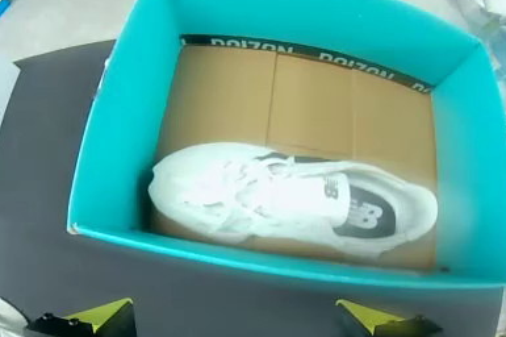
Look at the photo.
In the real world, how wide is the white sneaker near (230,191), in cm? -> 7.2cm
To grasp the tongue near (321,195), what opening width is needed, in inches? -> 1.4in
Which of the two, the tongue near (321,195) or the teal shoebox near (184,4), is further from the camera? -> The teal shoebox
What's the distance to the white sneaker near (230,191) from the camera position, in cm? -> 24.1cm
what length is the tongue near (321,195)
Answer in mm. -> 75mm
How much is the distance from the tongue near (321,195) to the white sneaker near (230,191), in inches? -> 3.1in
